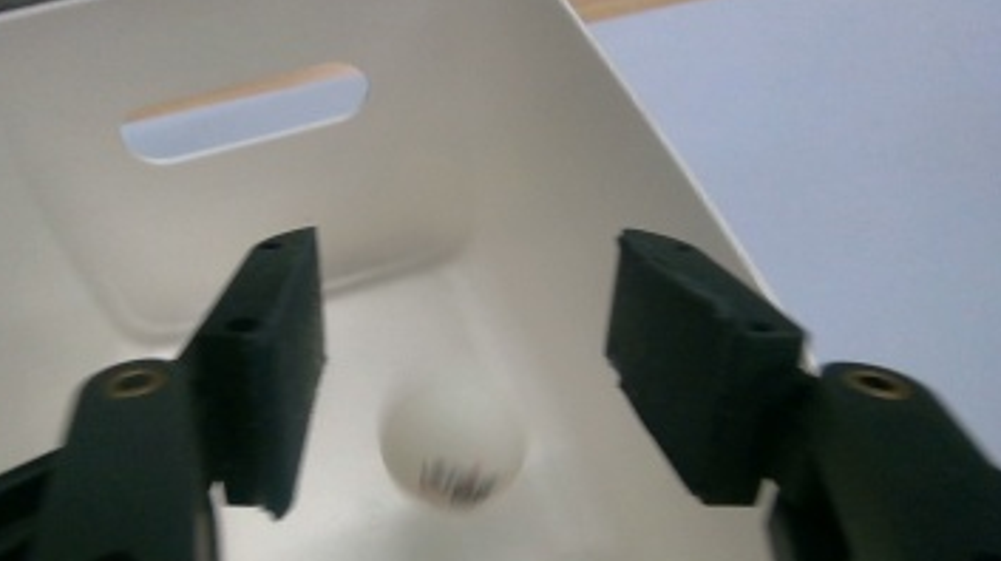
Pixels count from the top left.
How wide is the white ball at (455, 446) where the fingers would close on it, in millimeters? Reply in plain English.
Something like 60 mm.

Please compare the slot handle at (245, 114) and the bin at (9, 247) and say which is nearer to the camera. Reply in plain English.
The bin, I think.

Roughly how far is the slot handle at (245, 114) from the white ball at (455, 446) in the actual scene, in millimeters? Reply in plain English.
roughly 218 mm

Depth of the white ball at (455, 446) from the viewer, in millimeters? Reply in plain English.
It's roughly 256 mm from the lens.

